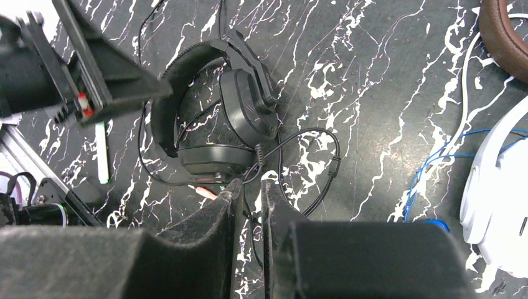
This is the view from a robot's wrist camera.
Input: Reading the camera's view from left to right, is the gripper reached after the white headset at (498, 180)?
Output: no
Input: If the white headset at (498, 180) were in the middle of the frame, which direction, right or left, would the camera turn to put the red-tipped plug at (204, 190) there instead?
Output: left
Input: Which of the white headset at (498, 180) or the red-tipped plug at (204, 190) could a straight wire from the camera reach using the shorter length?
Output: the white headset
